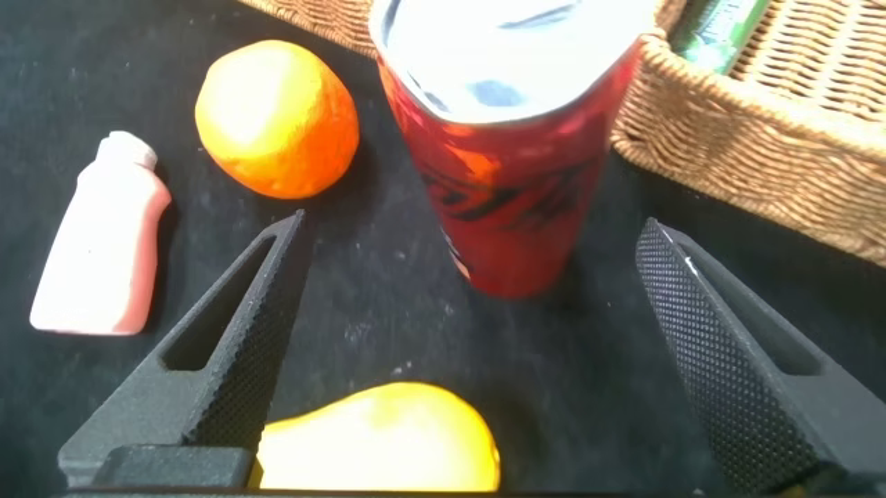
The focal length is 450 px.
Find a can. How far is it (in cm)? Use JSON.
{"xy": [508, 168], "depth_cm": 9.4}
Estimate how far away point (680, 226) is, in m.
0.212
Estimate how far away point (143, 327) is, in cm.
24.4
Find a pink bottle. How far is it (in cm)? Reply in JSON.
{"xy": [97, 282], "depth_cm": 22.5}
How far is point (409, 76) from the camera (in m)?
0.085
